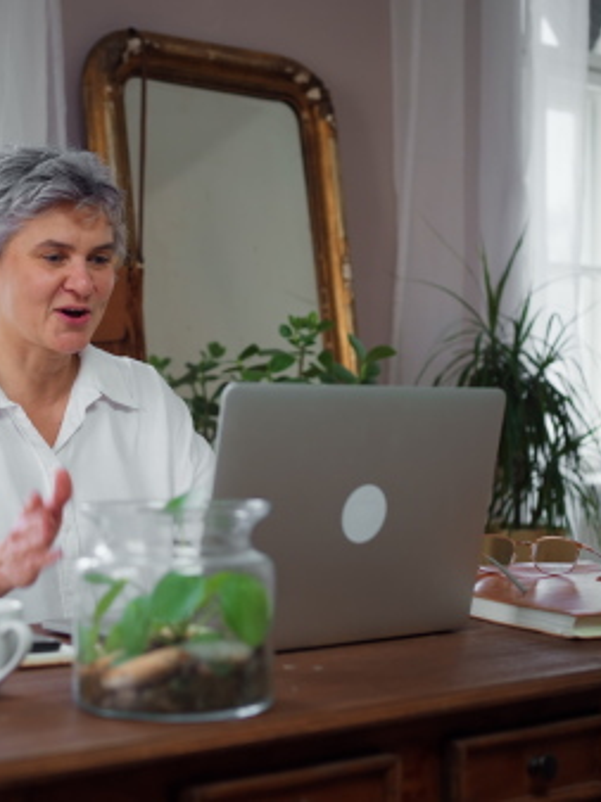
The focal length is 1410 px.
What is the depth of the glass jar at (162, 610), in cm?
114.8
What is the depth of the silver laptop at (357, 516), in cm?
146.5
